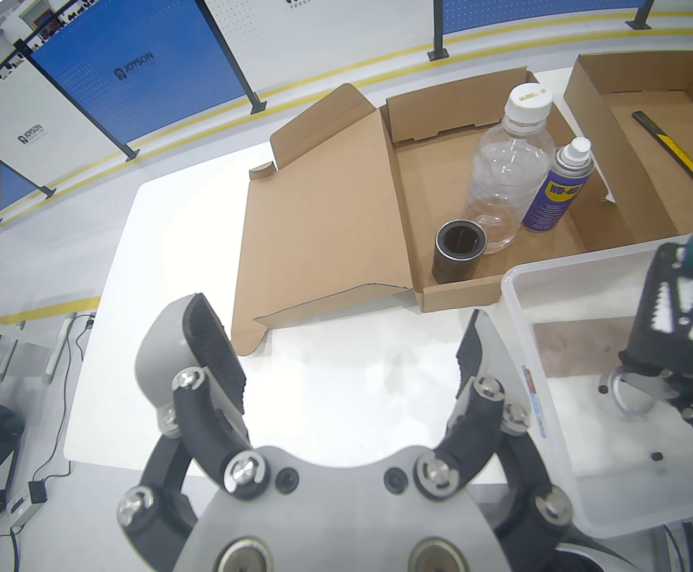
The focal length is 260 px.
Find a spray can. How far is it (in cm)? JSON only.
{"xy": [574, 166], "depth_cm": 23.2}
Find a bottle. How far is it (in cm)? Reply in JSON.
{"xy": [513, 155], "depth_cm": 20.5}
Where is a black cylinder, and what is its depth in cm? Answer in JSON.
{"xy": [461, 241], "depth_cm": 28.4}
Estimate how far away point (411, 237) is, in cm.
35.1
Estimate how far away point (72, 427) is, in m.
0.406
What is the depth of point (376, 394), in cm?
30.3
